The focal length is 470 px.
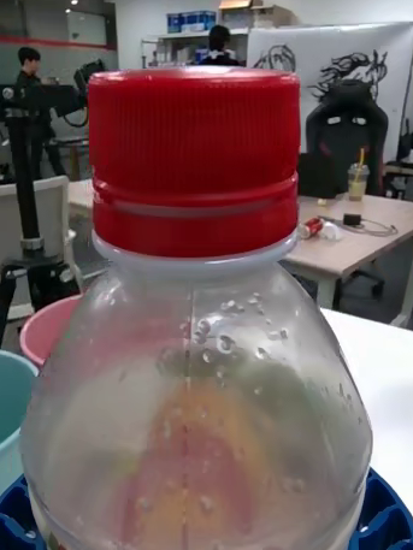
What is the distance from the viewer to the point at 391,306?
2997 mm

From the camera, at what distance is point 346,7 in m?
6.47

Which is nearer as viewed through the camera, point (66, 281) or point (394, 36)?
point (66, 281)

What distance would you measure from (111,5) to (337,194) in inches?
279.60

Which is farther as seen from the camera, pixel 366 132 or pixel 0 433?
pixel 366 132

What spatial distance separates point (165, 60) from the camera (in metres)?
7.79

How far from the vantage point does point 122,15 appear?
26.534 feet

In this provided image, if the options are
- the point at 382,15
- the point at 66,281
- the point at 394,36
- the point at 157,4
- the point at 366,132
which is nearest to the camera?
the point at 66,281

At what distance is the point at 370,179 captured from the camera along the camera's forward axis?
2921 mm

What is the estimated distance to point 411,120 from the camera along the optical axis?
592.8cm

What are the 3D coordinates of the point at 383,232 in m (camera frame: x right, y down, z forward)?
(0.682, -0.161, 1.836)

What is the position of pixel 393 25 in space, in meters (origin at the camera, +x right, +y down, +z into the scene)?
(2.064, -2.751, 5.367)

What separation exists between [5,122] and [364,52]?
574.1 cm

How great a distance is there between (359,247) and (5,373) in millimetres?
1476

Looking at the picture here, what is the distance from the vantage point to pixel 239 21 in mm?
6975

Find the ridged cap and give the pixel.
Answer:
[192, 163]

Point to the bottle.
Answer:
[195,444]

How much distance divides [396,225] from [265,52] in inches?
199.41

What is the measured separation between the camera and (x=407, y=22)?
17.368 feet
